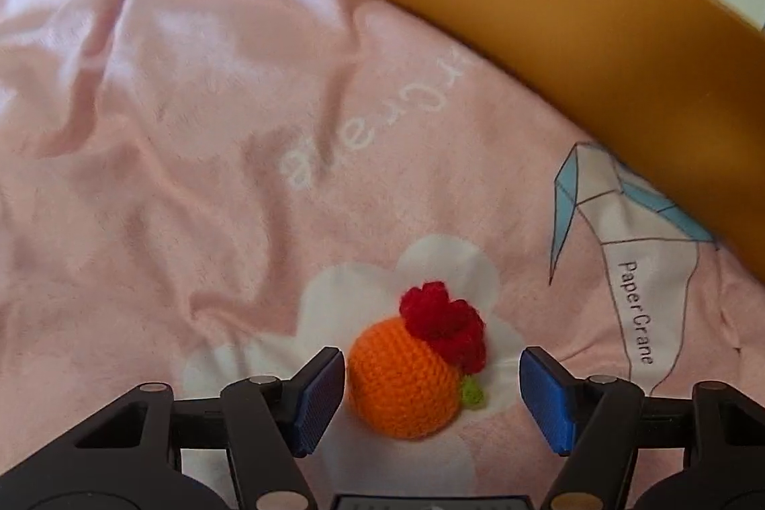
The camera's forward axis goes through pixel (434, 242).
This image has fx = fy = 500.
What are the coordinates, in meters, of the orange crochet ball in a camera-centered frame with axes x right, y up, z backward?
[-0.010, -0.047, -0.157]

